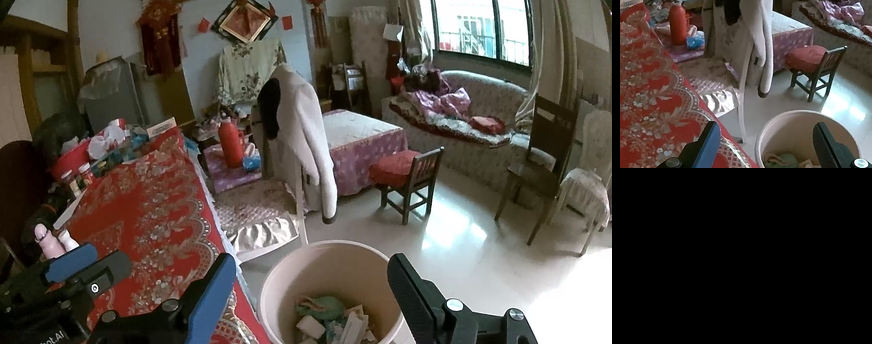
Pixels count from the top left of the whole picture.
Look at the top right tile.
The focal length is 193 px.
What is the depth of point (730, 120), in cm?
137.3
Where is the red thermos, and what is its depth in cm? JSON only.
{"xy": [678, 23], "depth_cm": 121.2}
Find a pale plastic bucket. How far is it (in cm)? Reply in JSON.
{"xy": [769, 135], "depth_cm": 49.6}
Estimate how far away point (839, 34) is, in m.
2.219
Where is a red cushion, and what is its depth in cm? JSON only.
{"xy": [816, 63], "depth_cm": 145.3}
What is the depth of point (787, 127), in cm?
53.6
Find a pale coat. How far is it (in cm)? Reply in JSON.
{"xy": [744, 16], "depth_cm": 74.4}
